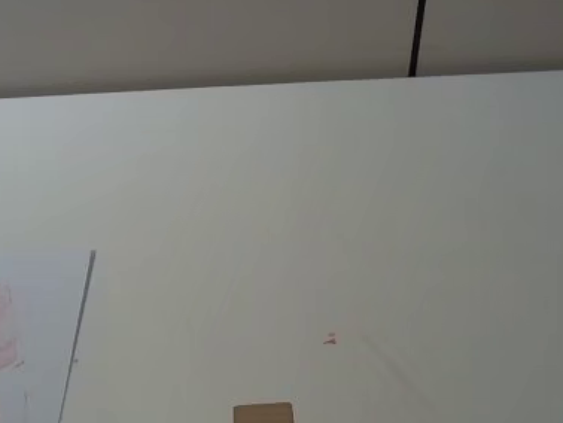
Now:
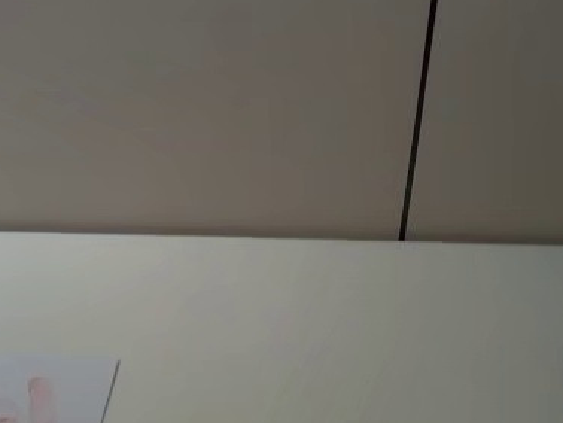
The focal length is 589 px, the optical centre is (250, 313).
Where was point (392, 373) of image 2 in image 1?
[417, 240]
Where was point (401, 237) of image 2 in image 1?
[412, 71]
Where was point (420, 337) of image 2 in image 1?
[447, 194]
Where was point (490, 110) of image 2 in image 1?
out of view
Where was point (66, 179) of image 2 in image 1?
out of view
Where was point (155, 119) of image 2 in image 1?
out of view
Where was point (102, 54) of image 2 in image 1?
out of view
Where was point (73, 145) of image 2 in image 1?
out of view
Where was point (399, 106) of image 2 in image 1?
out of view
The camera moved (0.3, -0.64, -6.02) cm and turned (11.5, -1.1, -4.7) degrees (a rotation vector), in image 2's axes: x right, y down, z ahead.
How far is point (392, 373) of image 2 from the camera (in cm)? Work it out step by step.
In image 1: (417, 240)
Lens distortion: small
With the camera's turn undone = (417, 240) rotated by (-11.5, 1.1, 4.7) degrees = (429, 373)
Parallax in x = 429 - 392 = 37 px
Pixels from centre = 429 - 250 = 179 px
Depth = (focal length * move right - pixels from centre * move ahead) / parallax = (589 * 0.3 - 179 * (-6.02)) / 37 = (176.7 - (-1077.58)) / 37 = 1254.28 / 37 = 33.9 cm
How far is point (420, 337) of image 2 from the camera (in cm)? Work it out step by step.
In image 1: (447, 194)
Lens distortion: small
With the camera's turn undone = (447, 194) rotated by (-11.5, 1.1, 4.7) degrees = (460, 330)
Parallax in x = 460 - 420 = 40 px
Pixels from centre = 460 - 250 = 210 px
Depth = (focal length * move right - pixels from centre * move ahead) / parallax = (589 * 0.3 - 210 * (-6.02)) / 40 = (176.7 - (-1264.2)) / 40 = 1440.9 / 40 = 36.0 cm
